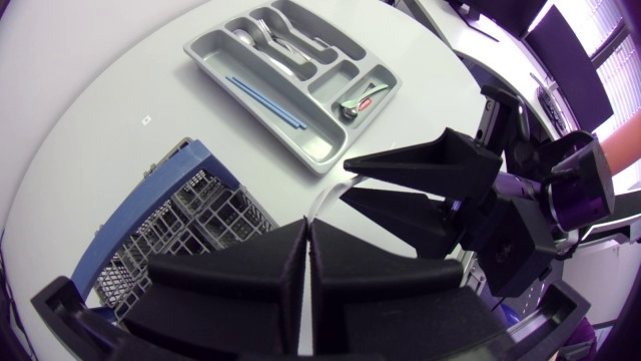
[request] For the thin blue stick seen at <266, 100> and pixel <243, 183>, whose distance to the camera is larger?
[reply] The thin blue stick seen at <266, 100>.
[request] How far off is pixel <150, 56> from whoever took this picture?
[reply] 38.9 cm.
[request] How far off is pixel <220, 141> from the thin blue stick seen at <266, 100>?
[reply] 10.9 cm.
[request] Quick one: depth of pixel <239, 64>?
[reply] 40.7 cm.
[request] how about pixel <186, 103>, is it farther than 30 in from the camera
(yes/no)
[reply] No.
